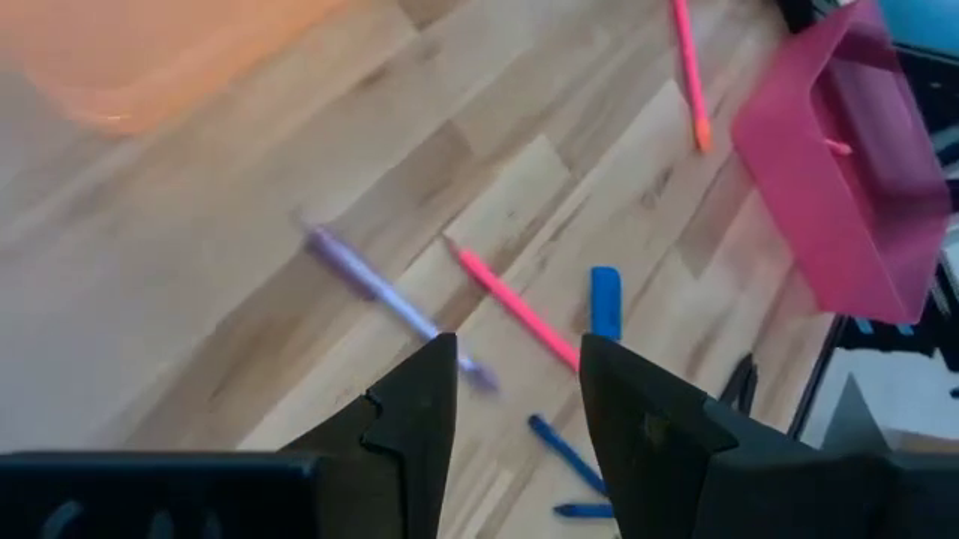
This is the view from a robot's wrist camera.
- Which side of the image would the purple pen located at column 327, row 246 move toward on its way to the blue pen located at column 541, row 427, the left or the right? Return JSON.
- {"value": "right"}
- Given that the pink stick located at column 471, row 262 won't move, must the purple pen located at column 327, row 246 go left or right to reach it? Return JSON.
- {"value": "right"}
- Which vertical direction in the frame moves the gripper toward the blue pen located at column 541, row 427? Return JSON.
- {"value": "down"}
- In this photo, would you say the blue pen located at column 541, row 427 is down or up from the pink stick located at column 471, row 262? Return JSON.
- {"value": "down"}
